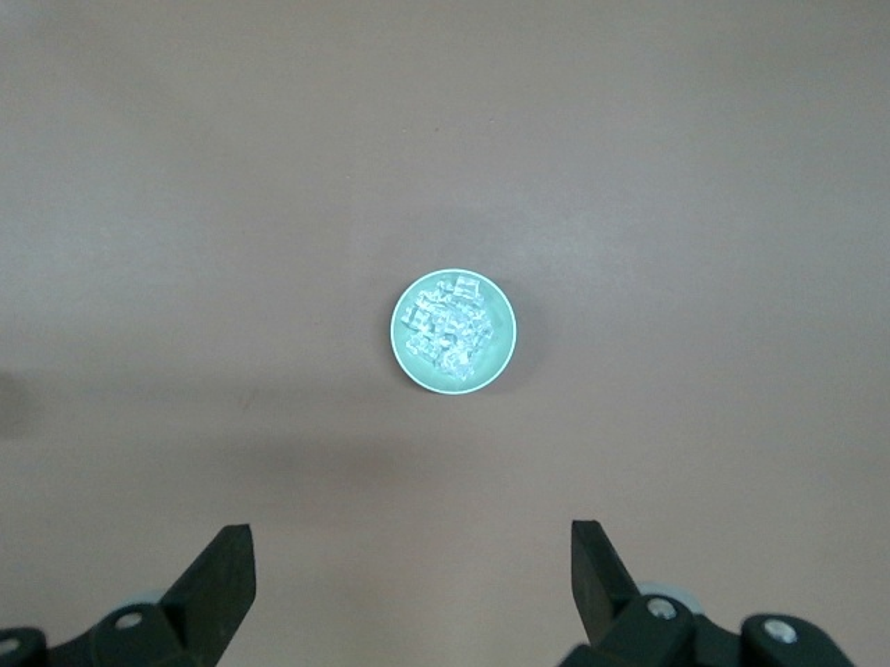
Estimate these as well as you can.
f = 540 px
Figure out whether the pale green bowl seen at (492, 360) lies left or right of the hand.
Confirmed: right.
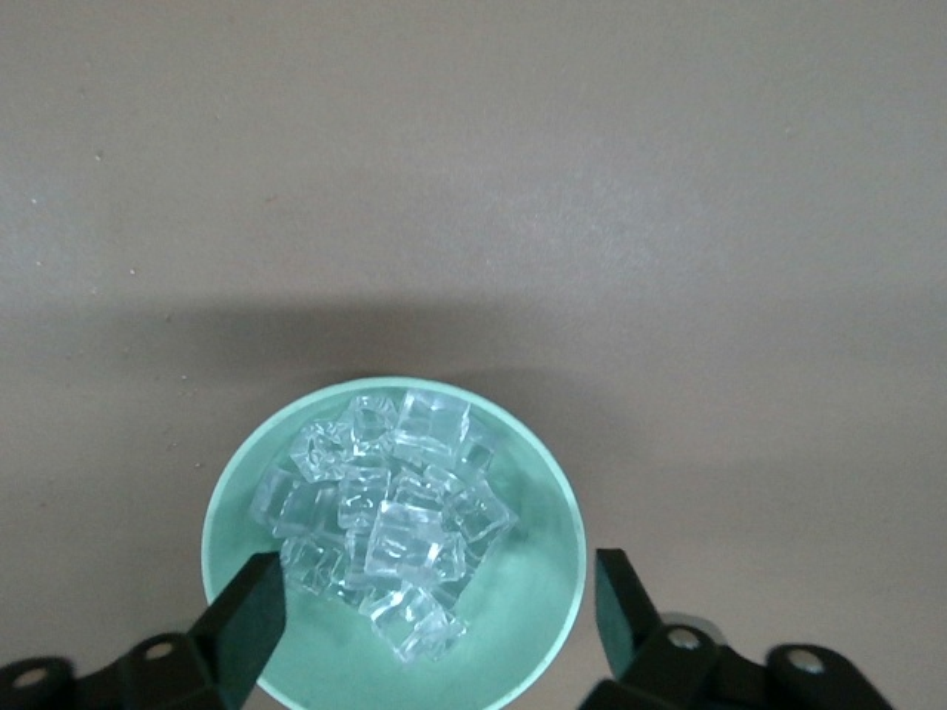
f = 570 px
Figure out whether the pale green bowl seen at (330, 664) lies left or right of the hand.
Confirmed: left.
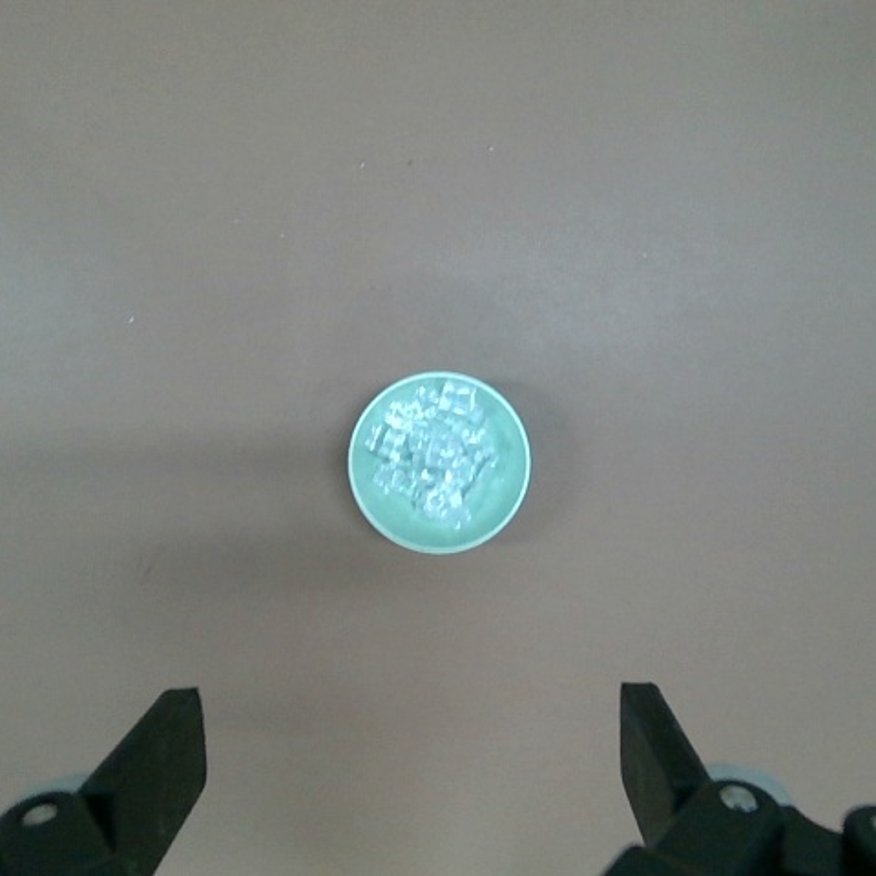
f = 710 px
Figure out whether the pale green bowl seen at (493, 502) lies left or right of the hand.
Confirmed: right.
